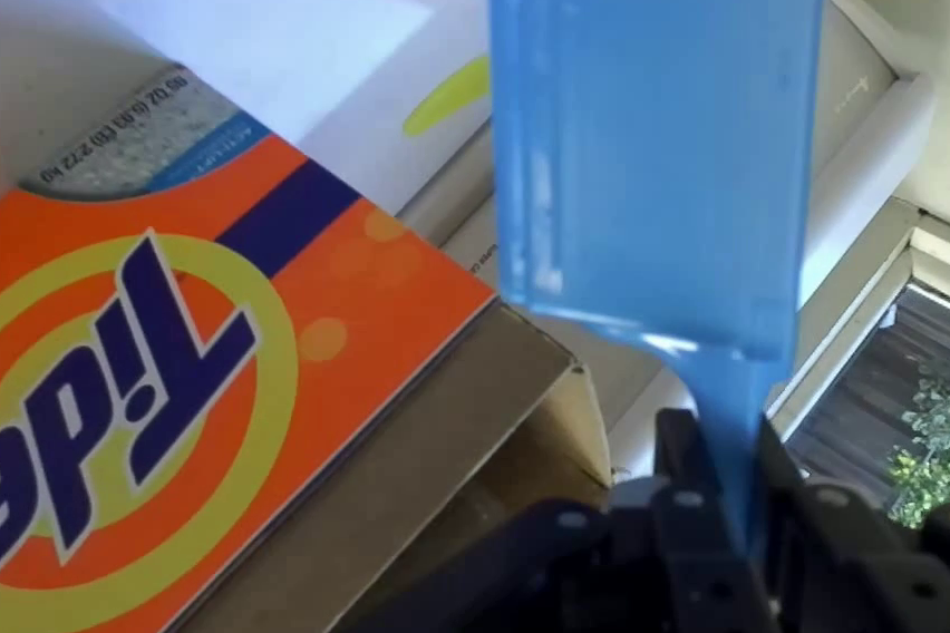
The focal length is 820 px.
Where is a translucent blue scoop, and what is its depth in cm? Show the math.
Location: (655, 158)
Edges: (498, 264), (804, 264)
Span in pixels = 804 − 498 = 306 px
Actual span ≈ 5.4 cm
Distance from the camera = focal length × actual span ÷ span in pixels = 820 × 5.4 ÷ 306 = 14.5 cm
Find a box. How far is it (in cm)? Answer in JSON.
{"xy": [143, 414], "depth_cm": 25.2}
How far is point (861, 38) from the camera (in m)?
0.57
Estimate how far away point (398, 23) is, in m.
0.40
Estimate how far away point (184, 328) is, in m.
0.26
